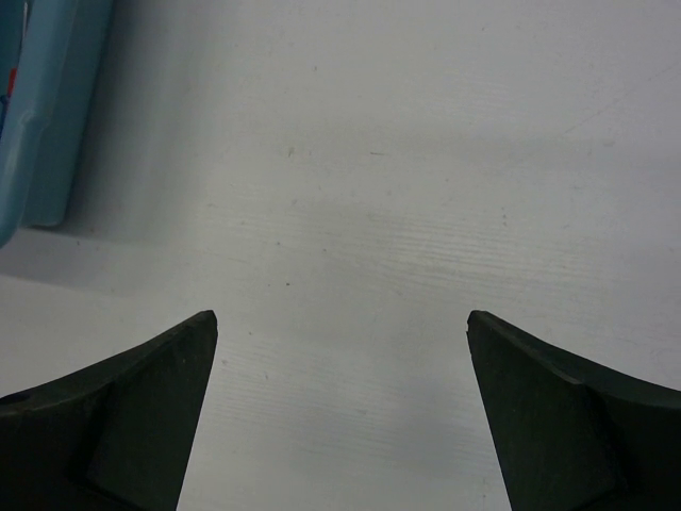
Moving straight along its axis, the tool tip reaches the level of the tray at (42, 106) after 5.5 inches.
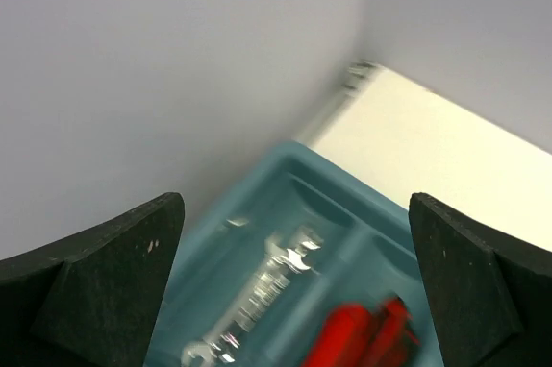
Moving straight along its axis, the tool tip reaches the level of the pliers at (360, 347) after 0.4 inches.
